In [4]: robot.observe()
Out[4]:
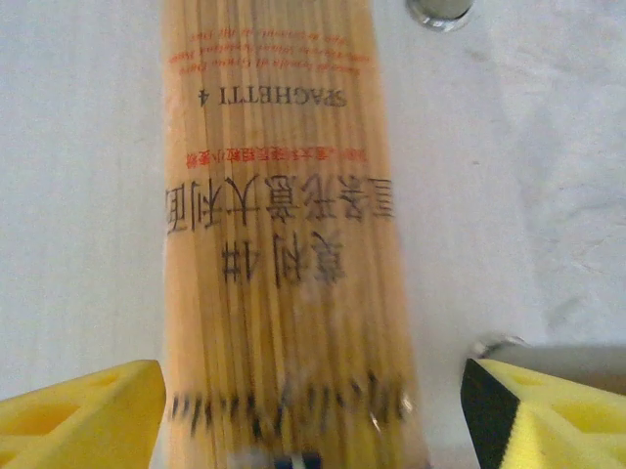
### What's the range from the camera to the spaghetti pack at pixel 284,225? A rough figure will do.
4 in

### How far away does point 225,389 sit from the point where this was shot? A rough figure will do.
4 in

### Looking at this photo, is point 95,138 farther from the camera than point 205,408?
yep

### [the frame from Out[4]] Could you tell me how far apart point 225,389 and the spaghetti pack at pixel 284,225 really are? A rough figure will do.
2 in

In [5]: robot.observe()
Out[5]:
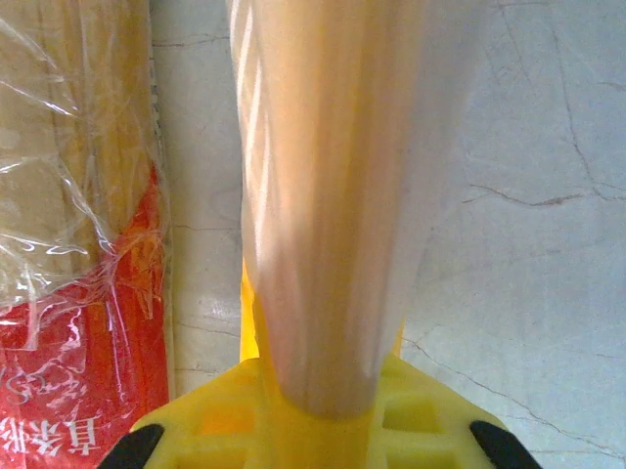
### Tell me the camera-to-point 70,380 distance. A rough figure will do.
4 in

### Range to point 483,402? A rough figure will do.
5 in

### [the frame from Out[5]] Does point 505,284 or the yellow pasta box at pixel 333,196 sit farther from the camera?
point 505,284

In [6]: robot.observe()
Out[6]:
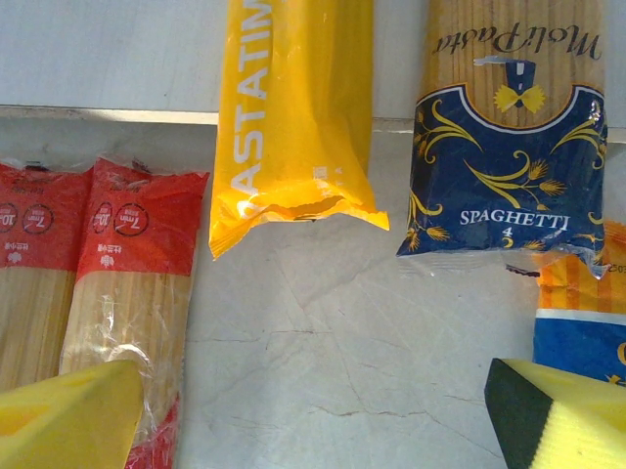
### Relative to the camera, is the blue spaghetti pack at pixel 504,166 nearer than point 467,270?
yep

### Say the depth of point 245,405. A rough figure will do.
10 in

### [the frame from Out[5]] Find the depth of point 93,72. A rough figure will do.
3 in

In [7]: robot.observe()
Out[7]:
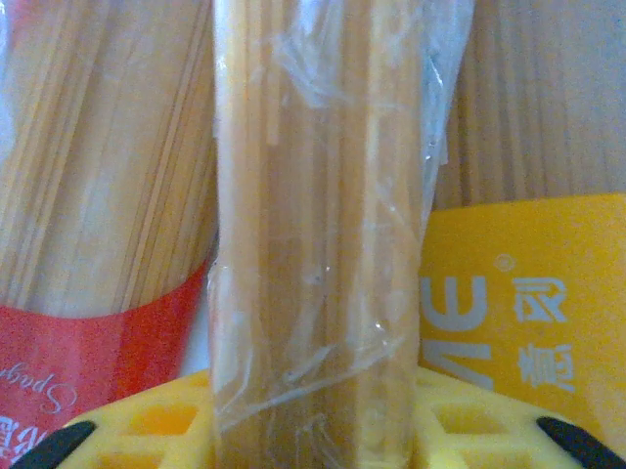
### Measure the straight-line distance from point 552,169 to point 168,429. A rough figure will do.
4 in

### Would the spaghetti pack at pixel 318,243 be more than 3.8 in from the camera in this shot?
nope

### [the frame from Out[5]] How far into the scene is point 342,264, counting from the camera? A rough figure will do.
3 in

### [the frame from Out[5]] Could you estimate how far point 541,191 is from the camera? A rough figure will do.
4 in

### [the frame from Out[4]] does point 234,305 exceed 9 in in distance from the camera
nope

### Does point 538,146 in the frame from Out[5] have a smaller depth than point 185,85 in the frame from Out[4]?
yep

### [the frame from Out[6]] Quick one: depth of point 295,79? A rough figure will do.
7 in

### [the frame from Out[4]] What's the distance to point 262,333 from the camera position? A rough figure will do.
4 in

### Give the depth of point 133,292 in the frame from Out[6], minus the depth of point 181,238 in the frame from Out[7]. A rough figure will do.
5 in

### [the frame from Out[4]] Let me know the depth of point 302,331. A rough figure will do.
4 in

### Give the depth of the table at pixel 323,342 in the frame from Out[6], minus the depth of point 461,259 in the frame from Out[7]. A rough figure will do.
6 in

